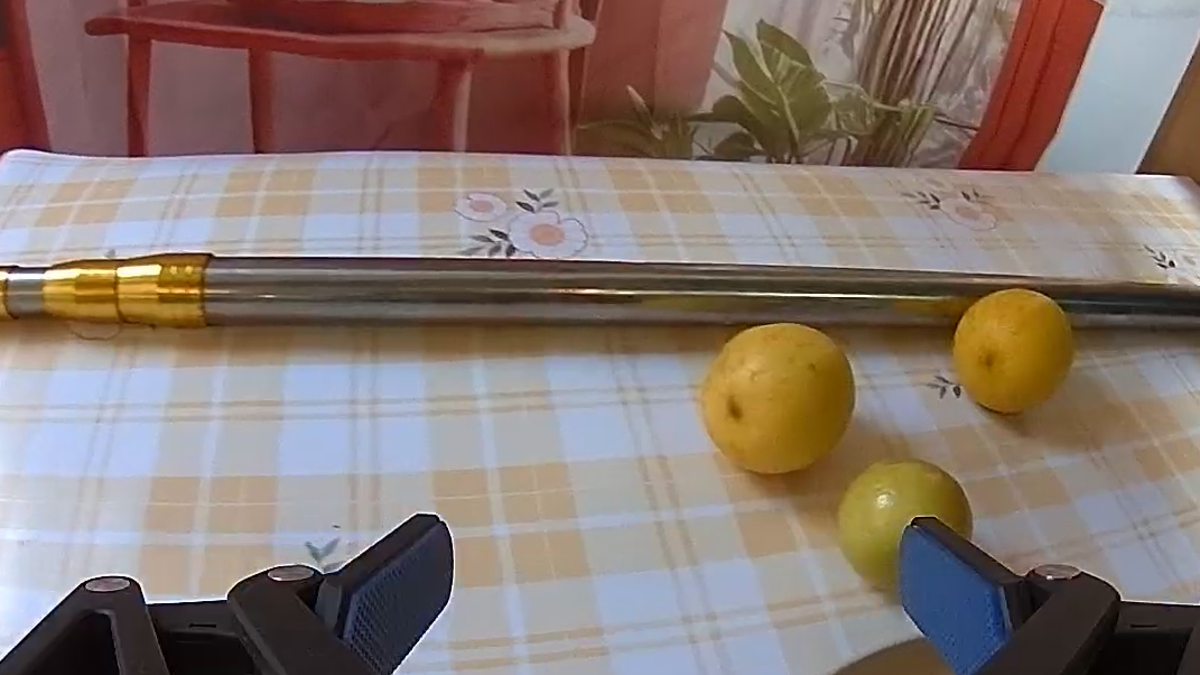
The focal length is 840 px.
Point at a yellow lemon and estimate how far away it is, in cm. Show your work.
Location: (777, 399)
Edge pixels: (700, 398), (853, 398)
Size in the image = 853 - 700 = 153 px
Physical size ≈ 5.5 cm
Depth = focal length * physical size / size in the image = 840 * 5.5 / 153 = 30.2 cm
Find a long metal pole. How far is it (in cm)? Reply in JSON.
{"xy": [148, 287], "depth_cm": 29.4}
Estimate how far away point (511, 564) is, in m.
0.27
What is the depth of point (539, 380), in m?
0.33
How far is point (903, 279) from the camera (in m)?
0.38
